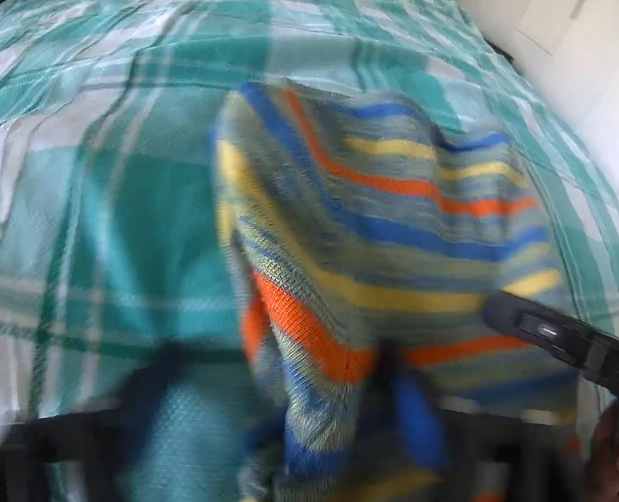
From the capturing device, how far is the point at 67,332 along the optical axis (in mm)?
80

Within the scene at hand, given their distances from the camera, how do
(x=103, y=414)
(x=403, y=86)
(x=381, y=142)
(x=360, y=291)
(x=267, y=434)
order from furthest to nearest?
(x=403, y=86)
(x=381, y=142)
(x=360, y=291)
(x=267, y=434)
(x=103, y=414)

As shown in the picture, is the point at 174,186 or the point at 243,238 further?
the point at 174,186

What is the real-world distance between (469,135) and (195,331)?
199 millimetres

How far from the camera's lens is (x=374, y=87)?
0.215 meters

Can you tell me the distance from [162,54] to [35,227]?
0.491 feet

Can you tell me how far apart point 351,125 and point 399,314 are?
0.097 metres

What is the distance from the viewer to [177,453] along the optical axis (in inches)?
2.94

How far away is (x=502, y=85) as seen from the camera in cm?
41.0

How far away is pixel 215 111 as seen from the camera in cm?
15.5

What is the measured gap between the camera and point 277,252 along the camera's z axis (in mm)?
88

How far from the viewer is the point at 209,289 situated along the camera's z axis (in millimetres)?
105

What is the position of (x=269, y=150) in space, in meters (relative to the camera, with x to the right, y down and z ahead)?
(-0.014, -0.037, 0.110)

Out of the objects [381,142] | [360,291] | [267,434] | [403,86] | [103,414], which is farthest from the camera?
[403,86]

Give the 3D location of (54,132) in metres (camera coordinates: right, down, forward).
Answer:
(-0.129, -0.064, 0.109)

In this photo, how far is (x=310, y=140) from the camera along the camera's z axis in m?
0.125

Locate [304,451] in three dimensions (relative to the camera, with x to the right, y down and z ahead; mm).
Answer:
(0, 52, 68)

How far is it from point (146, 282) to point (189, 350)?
2.9 cm

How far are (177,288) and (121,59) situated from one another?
181 mm

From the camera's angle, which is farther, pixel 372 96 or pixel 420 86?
pixel 420 86

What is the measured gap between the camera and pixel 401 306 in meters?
0.112

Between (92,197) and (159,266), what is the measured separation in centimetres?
4.7
